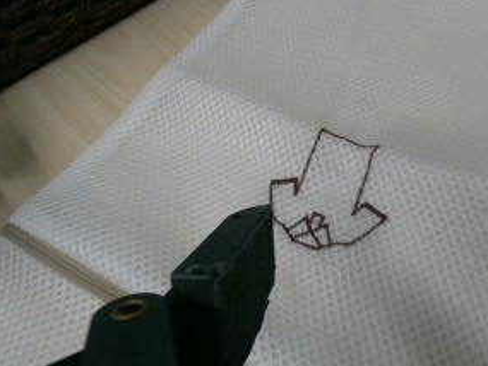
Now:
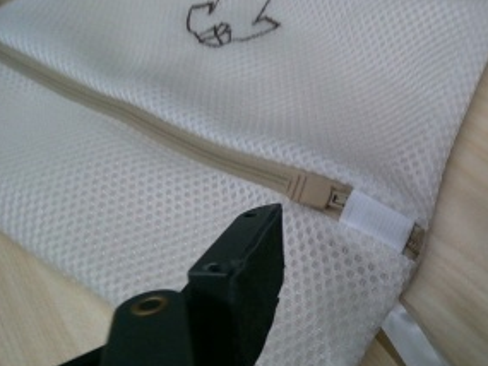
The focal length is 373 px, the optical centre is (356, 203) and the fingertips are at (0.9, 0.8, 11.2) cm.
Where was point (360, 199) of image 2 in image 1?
out of view
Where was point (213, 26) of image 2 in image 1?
[304, 216]
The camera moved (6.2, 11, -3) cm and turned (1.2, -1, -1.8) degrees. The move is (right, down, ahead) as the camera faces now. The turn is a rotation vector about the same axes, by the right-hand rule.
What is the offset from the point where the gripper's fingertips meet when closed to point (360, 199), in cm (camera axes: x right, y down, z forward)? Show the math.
Same point in image 1: out of view, so can't triangulate
Estimated depth: about 12.3 cm
Right of the camera = (x - centre x) * depth / focal length = (360 - 356) * 12.3 / 373 = 0.1 cm
Down from the camera = (y - centre y) * depth / focal length = (199 - 203) * 12.3 / 373 = -0.1 cm
Offset = (right, down, depth) - fingertips = (0.1, -0.1, 12.3) - (0.9, 0.8, 11.2) = (-0.8, -0.9, 1.1) cm
Between the fingers? maybe
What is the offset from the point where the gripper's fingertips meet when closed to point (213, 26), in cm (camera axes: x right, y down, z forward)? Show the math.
Same point in image 1: (304, 216)
Lens distortion: small
With the camera's turn undone = (304, 216) rotated by (-1.2, 1, 1.8) degrees = (310, 222)
Disparity in y = 222 - 26 = 196 px
Pixels from centre = 222 - 203 = 19 px
Depth = (focal length * move down - pixels from centre * move ahead) / disparity = (373 * 11 - 19 * (-3)) / 196 = (4103 - (-57)) / 196 = 4160 / 196 = 21.2 cm
Right of the camera = (x - centre x) * depth / focal length = (213 - 356) * 21.2 / 373 = -8.1 cm
Down from the camera = (y - centre y) * depth / focal length = (26 - 203) * 21.2 / 373 = -10.1 cm
Offset = (right, down, depth) - fingertips = (-8.1, -10.1, 21.2) - (0.9, 0.8, 11.2) = (-9.0, -10.9, 10.0) cm
Between the fingers? no
